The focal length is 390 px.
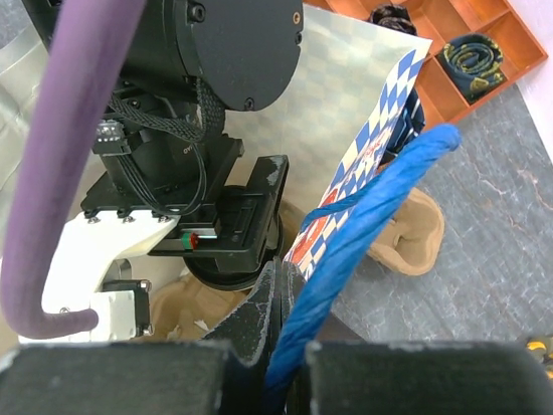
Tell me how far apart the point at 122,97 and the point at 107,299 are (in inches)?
3.58

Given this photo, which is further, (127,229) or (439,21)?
(439,21)

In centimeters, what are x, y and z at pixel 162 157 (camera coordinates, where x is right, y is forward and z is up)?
(-5.8, 20.4, 2.6)

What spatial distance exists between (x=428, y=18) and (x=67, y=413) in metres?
0.664

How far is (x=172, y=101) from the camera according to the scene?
186 mm

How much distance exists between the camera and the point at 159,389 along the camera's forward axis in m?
0.031

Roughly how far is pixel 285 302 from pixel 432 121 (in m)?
0.506

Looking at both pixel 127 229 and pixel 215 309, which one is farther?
pixel 215 309

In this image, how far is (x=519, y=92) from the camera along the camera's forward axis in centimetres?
58.9

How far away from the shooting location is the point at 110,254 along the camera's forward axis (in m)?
0.166

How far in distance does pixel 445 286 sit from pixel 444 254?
0.135 ft

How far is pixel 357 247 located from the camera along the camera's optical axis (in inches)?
4.21

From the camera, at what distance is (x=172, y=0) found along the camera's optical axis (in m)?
0.119

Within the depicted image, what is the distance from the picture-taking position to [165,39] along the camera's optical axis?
0.415 feet

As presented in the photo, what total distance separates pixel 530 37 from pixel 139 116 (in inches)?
23.64

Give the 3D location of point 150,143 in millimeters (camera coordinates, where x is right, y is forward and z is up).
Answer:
(-63, 198, 32)

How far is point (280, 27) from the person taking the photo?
14.5 cm

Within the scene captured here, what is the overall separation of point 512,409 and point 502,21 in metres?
0.685

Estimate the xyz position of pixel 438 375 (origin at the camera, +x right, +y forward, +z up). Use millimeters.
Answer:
(13, 31, -14)

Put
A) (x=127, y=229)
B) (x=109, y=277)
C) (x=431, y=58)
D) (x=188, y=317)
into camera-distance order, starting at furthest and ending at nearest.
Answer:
(x=431, y=58), (x=188, y=317), (x=127, y=229), (x=109, y=277)

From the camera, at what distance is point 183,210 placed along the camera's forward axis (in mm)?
199

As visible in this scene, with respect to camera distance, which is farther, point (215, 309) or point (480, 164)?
point (480, 164)

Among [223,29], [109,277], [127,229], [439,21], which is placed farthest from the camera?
[439,21]
